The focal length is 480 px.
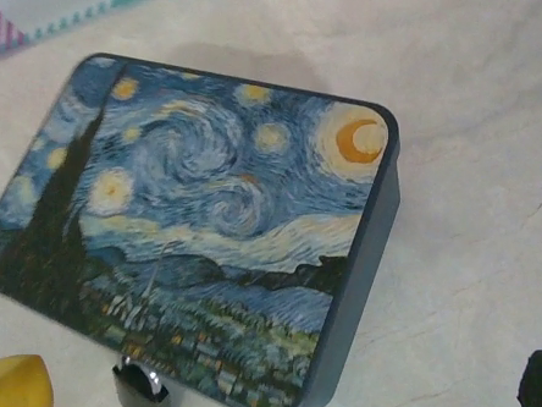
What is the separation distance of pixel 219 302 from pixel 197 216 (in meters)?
0.037

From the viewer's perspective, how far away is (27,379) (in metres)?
0.088

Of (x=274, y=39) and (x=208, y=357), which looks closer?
(x=208, y=357)

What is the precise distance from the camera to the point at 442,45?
28.3cm

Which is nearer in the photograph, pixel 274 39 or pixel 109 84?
pixel 109 84

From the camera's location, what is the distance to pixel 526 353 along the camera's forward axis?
212mm

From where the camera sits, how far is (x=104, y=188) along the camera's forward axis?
218 millimetres

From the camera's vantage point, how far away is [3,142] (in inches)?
14.14

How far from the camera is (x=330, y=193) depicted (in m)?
0.186

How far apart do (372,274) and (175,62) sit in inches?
8.13

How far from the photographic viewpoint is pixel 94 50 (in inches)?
14.51

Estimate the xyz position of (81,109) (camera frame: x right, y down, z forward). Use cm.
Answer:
(-9.5, -4.7, 24.0)

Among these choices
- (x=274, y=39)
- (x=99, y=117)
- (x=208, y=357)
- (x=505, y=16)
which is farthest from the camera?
(x=274, y=39)

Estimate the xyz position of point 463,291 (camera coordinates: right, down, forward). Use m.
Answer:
(0.093, 0.043, 0.230)

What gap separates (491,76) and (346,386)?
186mm

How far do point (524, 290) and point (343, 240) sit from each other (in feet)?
0.346

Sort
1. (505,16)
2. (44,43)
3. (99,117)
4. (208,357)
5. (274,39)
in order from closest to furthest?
(208,357)
(99,117)
(505,16)
(274,39)
(44,43)

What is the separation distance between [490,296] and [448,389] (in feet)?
0.156

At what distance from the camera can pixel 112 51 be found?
0.362 metres

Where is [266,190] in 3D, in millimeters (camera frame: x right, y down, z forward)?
(-2, -5, 194)

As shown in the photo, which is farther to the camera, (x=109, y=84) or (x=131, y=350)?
(x=109, y=84)

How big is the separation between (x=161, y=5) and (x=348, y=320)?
285mm

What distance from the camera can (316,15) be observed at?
0.320 meters
